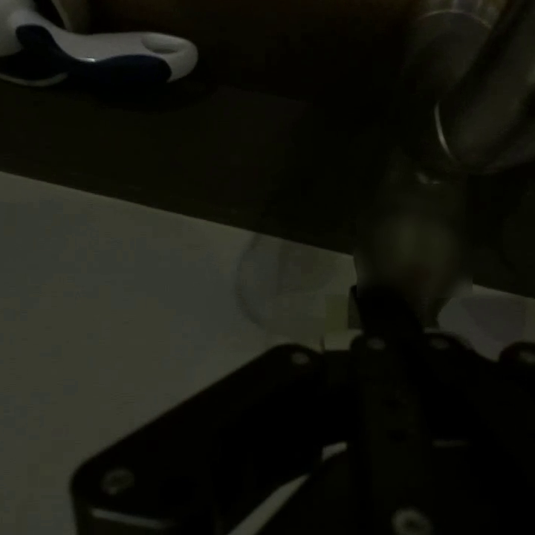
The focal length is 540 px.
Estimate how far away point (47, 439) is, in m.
0.323
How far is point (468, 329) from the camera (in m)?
0.341
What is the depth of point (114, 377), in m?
0.336
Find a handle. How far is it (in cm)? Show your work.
Position in the image: (133, 56)
Opposite edges: (16, 36), (192, 68)
Apparent size = sqrt((192 - 16)**2 + (68 - 36)**2) = 179 px
True size ~ 10.9 cm
Depth = focal length * true size / apparent size = 540 * 10.9 / 179 = 32.9 cm
